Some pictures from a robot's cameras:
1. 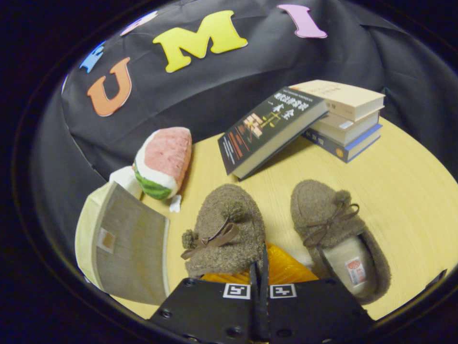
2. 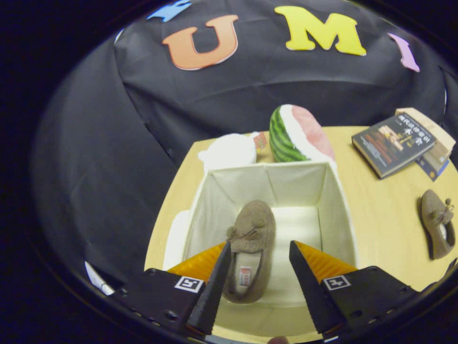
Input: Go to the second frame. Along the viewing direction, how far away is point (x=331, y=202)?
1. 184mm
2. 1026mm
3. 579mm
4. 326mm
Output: 1
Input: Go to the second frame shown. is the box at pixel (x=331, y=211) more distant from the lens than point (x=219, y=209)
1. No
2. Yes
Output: 1
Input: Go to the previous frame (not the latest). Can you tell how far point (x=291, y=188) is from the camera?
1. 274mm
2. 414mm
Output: 1
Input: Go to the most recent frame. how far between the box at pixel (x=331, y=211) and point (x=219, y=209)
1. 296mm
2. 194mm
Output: 2
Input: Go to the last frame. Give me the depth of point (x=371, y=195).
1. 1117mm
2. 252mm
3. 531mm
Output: 2
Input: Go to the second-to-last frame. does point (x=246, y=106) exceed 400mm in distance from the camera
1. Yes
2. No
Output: 1
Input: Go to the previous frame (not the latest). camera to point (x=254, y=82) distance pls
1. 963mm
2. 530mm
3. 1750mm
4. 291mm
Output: 2
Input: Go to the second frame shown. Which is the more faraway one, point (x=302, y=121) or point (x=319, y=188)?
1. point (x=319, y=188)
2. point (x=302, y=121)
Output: 2
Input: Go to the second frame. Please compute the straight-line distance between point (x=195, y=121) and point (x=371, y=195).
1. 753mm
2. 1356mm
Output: 1
